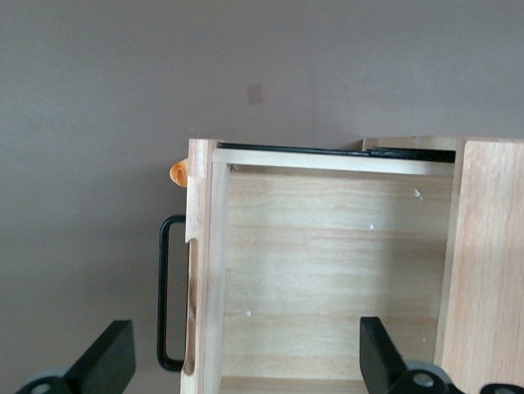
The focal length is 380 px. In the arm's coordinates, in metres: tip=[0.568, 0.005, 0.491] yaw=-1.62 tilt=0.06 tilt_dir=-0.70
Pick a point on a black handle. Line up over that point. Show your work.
Black handle: at (172, 365)
Spot straight below the gripper: (251, 201)
Offset right in the image ≈ -0.086 m
Offset up in the image ≈ -0.164 m
Image right, in the arm's axes = (cos(yaw), sin(yaw)) = (cos(-1.62), sin(-1.62)) = (-0.049, -0.999)
Image up, in the arm's axes = (-sin(yaw), cos(yaw)) = (0.999, -0.049)
Move = offset right × image right + offset up × image up = -0.086 × (-0.049, -0.999) + (-0.164) × (0.999, -0.049) = (-0.160, 0.094) m
New position = tip + move = (0.568, 0.005) + (-0.160, 0.094) = (0.408, 0.099) m
Distance to move = √((-0.160)² + 0.094²) = 0.186 m
Lined up to begin with (within 0.02 m)? 0.186 ≥ 0.02, so no
